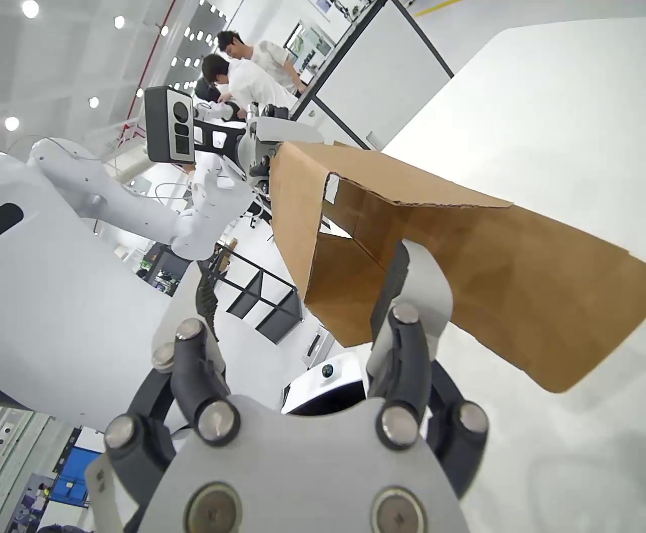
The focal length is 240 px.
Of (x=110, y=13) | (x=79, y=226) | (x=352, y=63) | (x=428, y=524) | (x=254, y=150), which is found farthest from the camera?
(x=110, y=13)

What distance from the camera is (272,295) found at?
2.458m

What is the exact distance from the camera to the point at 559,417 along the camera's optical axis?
0.554 feet

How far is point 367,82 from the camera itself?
0.812m

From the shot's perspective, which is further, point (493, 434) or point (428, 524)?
point (493, 434)

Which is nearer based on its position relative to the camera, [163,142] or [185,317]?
[185,317]

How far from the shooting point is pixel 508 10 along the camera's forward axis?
5.746ft

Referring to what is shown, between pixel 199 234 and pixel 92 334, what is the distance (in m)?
0.264

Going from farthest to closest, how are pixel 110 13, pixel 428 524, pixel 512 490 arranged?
pixel 110 13 → pixel 512 490 → pixel 428 524

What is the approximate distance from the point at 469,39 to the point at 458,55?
9.16 inches

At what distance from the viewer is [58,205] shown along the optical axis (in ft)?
1.013

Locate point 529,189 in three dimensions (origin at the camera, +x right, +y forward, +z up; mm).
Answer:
(259, 282, 88)

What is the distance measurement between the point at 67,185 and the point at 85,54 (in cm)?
617.3

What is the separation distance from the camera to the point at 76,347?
10.76 inches

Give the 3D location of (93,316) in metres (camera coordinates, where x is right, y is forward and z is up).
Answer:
(-0.279, 0.293, -0.068)

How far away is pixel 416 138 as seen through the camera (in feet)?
1.808

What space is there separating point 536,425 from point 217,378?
0.249 m

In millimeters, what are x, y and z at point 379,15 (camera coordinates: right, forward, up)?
(193, 697, 760)

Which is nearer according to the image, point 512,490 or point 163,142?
point 512,490

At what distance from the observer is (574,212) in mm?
230

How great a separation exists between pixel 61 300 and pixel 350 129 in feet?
3.093

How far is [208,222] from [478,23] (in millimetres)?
3191

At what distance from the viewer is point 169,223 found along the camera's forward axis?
516 mm
